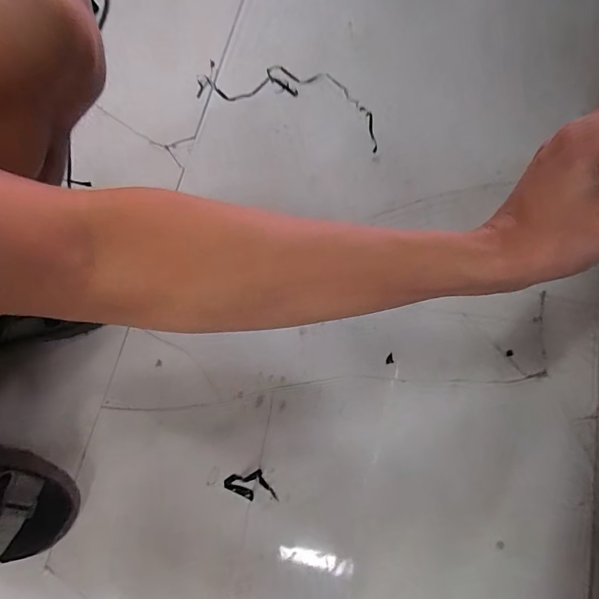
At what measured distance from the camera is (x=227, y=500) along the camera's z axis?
0.517 meters

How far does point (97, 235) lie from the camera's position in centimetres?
20.1

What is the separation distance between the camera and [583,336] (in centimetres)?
53.9

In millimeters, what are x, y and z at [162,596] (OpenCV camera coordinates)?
(-156, 334, 499)

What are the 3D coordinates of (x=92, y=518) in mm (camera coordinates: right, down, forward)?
(-247, 258, 516)

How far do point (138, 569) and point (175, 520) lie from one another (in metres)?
0.062

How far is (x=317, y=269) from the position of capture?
8.65 inches

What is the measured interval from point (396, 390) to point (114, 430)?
36.1cm

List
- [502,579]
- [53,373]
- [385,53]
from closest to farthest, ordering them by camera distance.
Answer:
1. [502,579]
2. [53,373]
3. [385,53]

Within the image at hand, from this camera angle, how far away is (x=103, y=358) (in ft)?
1.797

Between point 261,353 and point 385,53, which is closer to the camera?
point 261,353

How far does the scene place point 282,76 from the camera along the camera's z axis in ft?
2.038

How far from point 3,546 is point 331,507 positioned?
0.360m

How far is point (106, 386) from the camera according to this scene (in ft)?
1.792

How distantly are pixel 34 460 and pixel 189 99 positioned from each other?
1.710 feet

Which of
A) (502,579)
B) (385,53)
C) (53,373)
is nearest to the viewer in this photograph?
(502,579)

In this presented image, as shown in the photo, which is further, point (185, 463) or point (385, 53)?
point (385, 53)

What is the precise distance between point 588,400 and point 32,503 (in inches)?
26.10

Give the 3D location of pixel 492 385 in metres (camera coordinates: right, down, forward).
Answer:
(0.242, 0.106, 0.533)

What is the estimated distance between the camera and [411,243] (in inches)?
8.68

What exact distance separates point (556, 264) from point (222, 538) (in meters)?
0.473

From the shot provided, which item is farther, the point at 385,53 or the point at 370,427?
the point at 385,53

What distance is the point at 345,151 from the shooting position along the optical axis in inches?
23.86
